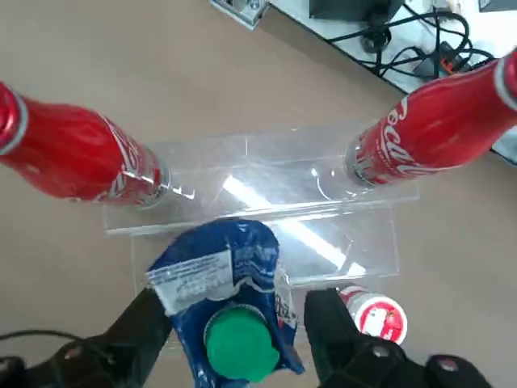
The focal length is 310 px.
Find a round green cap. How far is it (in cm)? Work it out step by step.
Location: (236, 347)
Edges: (208, 362), (269, 331)
Size in pixels = √((269 − 208)² + (362 − 331)²) = 68 px
True size ≈ 3.0 cm
Depth = focal length × true size ÷ size in pixels = 310 × 3.0 ÷ 68 = 13.7 cm
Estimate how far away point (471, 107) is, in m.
0.141
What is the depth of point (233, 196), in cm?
28.4
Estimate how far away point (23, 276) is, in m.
0.413
